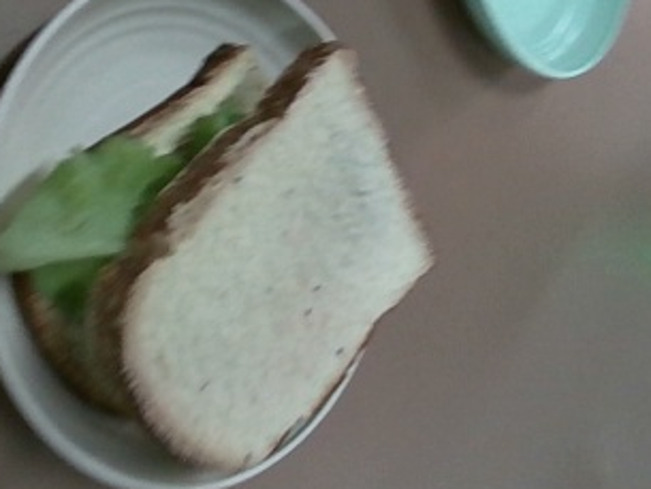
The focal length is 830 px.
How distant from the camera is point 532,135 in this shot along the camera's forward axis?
21.68 inches

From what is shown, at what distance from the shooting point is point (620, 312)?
0.654m

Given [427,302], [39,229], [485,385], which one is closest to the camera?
[39,229]

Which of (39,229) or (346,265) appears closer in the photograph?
(39,229)

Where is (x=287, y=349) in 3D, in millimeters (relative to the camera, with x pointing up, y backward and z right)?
(-37, -296, -14)

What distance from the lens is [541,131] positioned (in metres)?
0.558

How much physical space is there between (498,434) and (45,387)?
32.6cm

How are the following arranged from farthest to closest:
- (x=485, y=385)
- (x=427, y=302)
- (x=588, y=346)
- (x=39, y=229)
(x=588, y=346), (x=485, y=385), (x=427, y=302), (x=39, y=229)

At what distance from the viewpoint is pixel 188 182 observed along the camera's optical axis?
10.64 inches

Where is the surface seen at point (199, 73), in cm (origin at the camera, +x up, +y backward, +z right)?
(6.9, -32.9, -5.1)

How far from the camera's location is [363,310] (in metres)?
0.326

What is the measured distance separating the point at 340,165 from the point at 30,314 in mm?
125

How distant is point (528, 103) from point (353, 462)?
25.9 cm

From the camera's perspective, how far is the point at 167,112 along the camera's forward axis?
0.310 m

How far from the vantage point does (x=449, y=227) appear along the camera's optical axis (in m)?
0.482

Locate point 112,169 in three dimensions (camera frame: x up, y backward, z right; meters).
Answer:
(0.026, -0.281, -0.074)

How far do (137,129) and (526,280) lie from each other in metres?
0.322

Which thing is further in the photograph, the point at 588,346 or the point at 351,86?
the point at 588,346

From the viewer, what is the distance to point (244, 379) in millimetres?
282

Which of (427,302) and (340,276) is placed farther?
(427,302)

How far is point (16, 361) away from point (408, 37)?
0.904 feet

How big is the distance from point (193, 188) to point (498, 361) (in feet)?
1.019

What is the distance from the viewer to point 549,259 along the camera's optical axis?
570 mm
